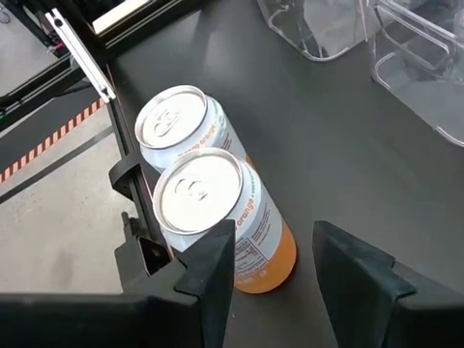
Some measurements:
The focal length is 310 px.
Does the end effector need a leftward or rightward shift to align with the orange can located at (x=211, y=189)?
left

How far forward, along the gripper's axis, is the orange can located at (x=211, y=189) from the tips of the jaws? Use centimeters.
6.5

